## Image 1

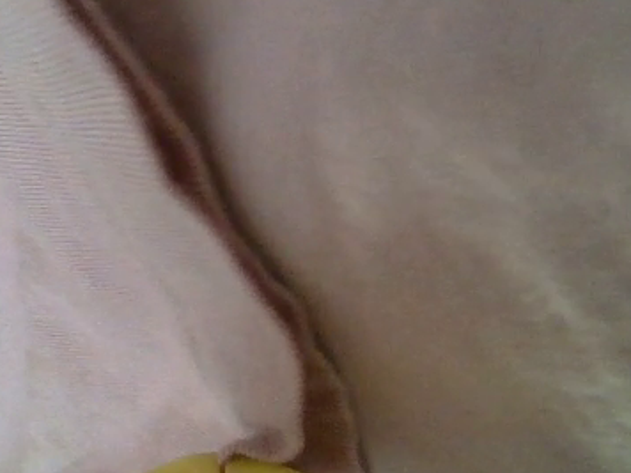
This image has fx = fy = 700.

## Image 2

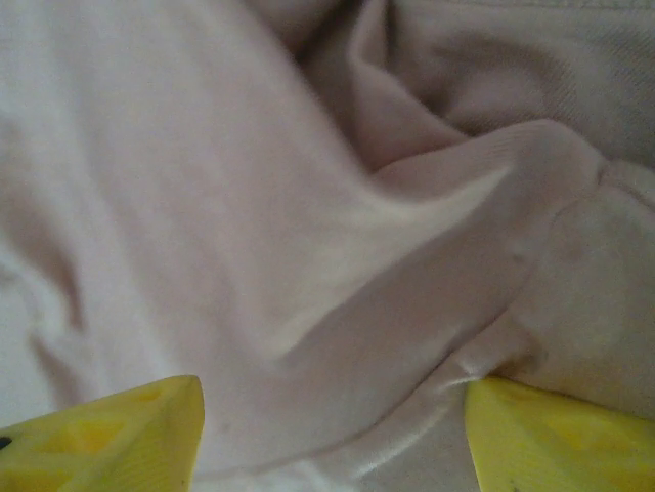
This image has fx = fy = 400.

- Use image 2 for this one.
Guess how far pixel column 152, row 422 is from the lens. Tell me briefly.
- Approximately 7.0 cm.
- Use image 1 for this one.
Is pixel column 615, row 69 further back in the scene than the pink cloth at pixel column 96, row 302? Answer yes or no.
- no
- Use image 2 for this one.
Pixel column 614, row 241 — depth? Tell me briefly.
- 7.3 cm or so.
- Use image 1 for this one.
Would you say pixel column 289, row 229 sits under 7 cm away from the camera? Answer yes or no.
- no
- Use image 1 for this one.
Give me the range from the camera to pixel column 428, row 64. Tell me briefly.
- 8.0 cm.
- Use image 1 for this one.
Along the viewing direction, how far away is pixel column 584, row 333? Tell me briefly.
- Somewhere near 9.3 cm.
